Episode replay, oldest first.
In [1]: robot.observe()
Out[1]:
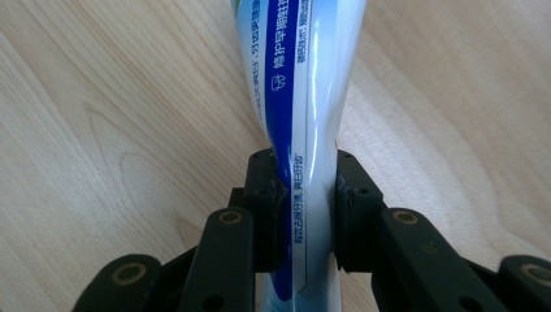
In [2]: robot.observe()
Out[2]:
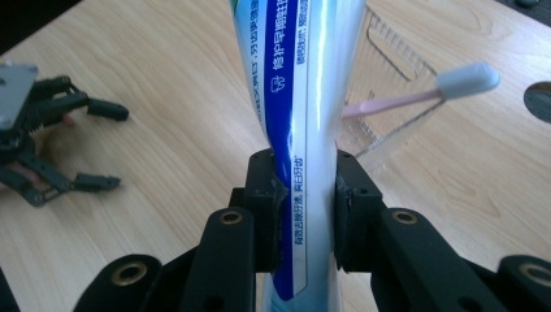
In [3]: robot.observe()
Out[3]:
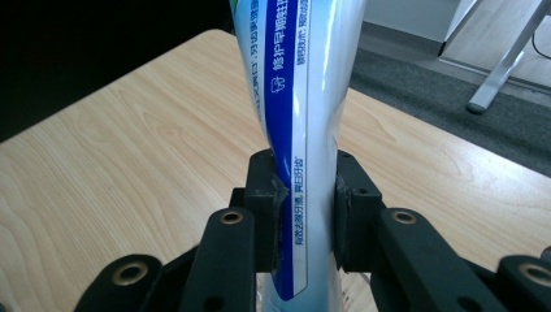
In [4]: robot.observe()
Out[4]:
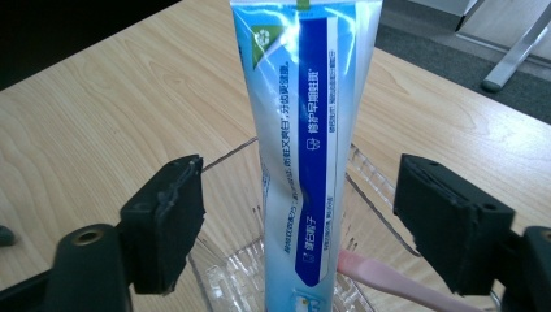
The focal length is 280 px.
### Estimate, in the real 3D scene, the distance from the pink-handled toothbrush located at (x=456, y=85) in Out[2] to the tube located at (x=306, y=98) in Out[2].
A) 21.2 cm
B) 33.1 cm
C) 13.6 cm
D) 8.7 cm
C) 13.6 cm

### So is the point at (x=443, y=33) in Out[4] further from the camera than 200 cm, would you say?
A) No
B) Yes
A) No

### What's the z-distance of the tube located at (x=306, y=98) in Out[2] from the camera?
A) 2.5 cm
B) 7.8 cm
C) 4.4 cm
B) 7.8 cm

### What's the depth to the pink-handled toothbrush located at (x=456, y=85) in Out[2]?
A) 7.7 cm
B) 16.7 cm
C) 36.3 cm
B) 16.7 cm

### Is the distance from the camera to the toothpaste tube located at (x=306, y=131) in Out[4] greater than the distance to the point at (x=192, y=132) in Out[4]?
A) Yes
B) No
B) No

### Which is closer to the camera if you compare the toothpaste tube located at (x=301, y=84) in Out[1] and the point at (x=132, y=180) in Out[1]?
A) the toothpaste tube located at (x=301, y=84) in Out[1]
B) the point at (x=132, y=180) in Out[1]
A) the toothpaste tube located at (x=301, y=84) in Out[1]

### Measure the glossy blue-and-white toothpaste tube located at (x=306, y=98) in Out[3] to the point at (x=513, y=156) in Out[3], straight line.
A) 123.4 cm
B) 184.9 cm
A) 123.4 cm

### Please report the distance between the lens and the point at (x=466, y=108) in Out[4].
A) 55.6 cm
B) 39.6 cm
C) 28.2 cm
C) 28.2 cm

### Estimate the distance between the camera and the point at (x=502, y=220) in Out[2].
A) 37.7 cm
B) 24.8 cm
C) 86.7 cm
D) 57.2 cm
B) 24.8 cm

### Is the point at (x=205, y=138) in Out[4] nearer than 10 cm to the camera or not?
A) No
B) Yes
A) No

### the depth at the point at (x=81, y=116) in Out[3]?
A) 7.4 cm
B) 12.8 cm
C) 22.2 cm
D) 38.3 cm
D) 38.3 cm

